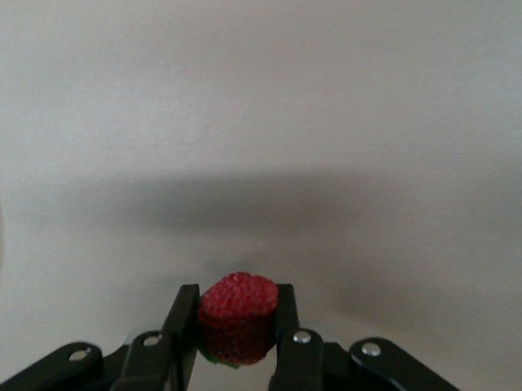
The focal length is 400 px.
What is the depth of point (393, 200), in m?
0.184
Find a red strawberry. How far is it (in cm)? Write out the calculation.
Position in the image: (237, 310)
Opposite edges: (232, 366), (240, 272)
Size in pixels = √((240 − 232)² + (366 − 272)²) = 94 px
Physical size ≈ 3.2 cm
Depth = focal length × physical size ÷ size in pixels = 400 × 3.2 ÷ 94 = 13.6 cm
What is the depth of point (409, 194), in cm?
18.2
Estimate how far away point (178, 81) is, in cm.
22.2
